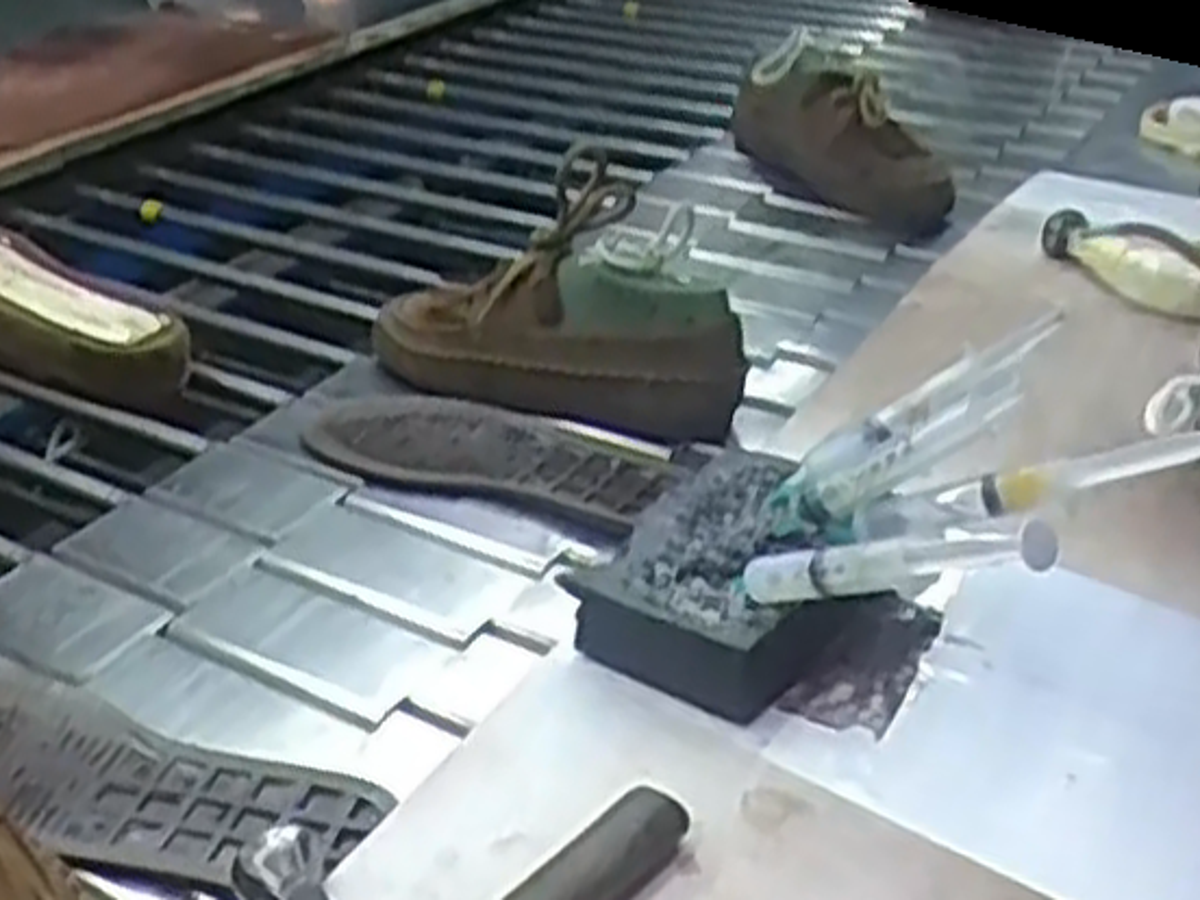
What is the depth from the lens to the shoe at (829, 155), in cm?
115.2
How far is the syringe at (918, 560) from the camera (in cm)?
47.3
